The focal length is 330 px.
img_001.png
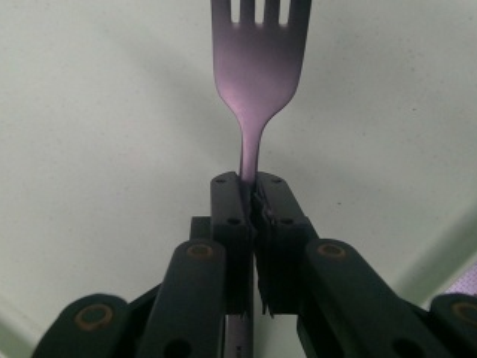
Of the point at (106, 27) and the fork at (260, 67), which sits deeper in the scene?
The point at (106, 27)
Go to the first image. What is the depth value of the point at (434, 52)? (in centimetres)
Approx. 13.0cm
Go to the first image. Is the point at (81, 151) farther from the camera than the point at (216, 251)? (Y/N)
Y
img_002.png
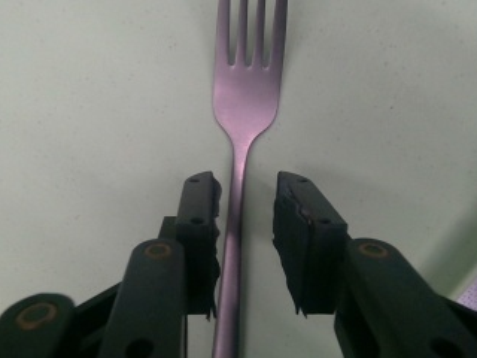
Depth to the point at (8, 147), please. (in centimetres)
Approx. 12.6cm
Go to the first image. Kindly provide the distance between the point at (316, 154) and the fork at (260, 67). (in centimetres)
Approx. 5.6cm
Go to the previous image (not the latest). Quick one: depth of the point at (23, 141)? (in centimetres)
Approx. 14.9cm
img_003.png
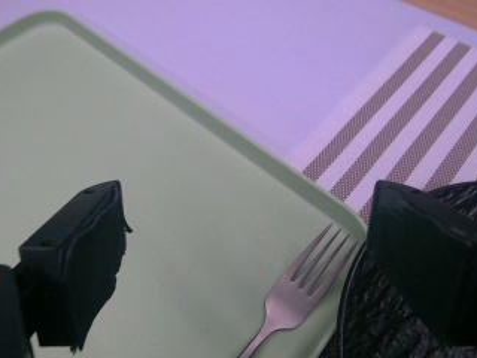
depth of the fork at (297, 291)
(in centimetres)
Approx. 18.5cm
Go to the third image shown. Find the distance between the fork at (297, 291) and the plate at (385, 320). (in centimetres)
Approx. 4.5cm
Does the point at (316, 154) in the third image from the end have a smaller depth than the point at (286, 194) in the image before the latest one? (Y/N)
N
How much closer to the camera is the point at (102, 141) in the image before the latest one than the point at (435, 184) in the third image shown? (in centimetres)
9.9cm
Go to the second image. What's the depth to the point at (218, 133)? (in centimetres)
Approx. 12.2cm
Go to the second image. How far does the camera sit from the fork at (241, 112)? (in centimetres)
Approx. 12.0cm
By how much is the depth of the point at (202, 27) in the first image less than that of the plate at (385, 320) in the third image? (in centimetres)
2.9cm
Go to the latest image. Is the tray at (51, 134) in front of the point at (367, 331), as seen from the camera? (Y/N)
N
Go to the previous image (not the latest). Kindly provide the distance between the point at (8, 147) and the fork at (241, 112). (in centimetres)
Approx. 9.6cm
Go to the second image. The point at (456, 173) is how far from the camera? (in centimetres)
Approx. 12.0cm
